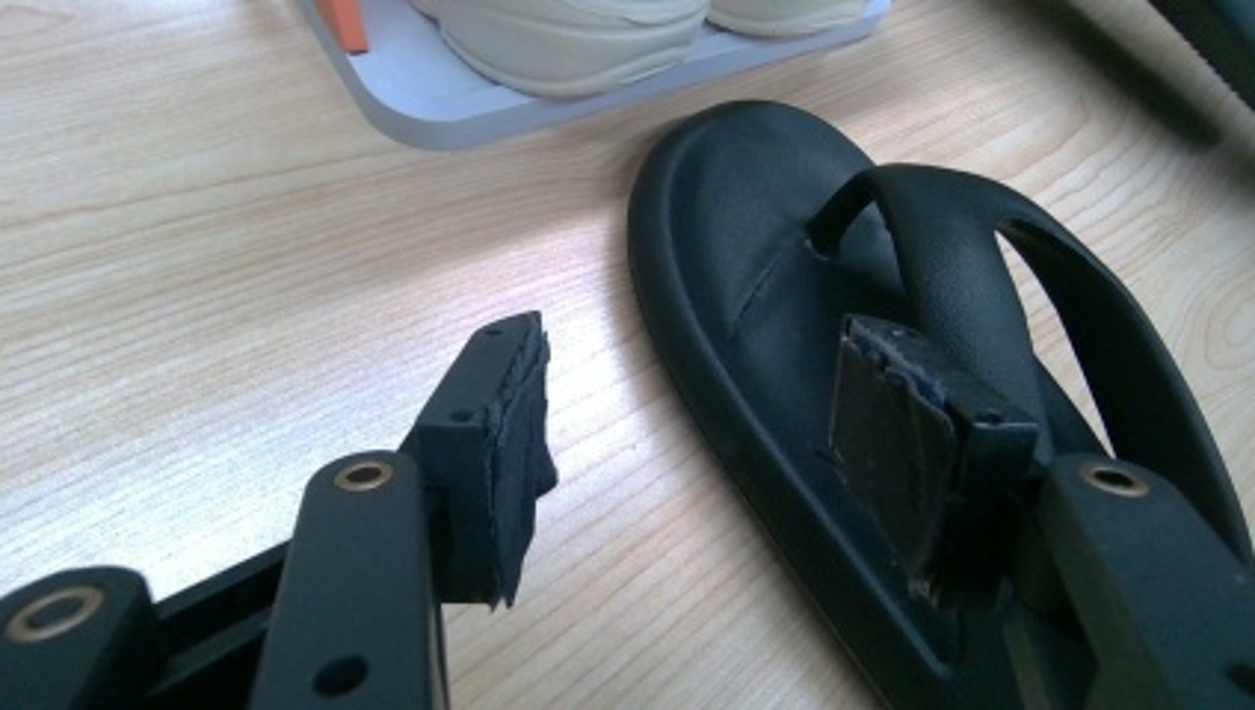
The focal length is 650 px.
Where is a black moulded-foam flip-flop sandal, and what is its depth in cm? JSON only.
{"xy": [800, 244], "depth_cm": 20.3}
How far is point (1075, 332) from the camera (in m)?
0.18
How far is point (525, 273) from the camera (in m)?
0.18
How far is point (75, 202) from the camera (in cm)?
15.5
